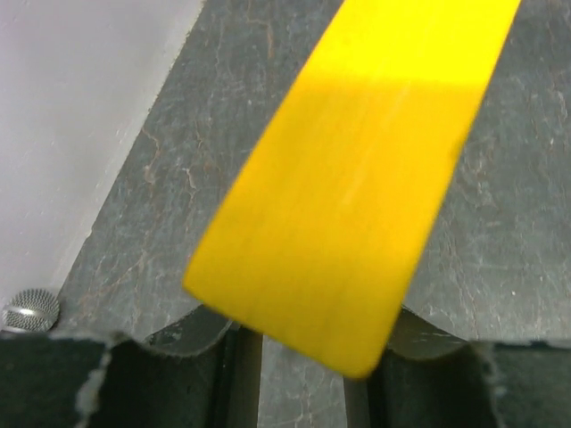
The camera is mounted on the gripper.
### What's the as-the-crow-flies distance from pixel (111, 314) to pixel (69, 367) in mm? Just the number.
447

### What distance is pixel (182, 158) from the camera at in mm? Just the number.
511

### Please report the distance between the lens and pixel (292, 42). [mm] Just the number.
548

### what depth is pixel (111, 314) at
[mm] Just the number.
434

